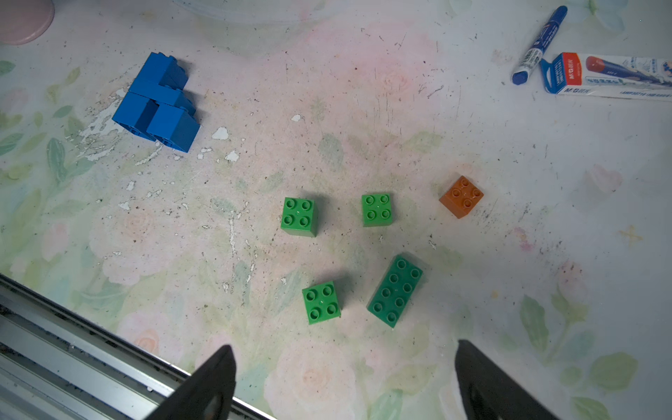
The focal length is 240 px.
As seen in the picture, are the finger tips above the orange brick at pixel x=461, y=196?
no
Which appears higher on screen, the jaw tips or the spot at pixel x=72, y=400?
the jaw tips
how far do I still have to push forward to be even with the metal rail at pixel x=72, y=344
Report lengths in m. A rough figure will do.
0.11 m
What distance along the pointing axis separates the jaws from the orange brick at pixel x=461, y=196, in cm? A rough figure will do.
18 cm
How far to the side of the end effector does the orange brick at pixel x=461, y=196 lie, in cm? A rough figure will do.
13 cm to the right
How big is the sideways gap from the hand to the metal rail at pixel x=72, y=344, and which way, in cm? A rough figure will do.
30 cm to the left
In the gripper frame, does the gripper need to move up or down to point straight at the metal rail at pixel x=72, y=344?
down
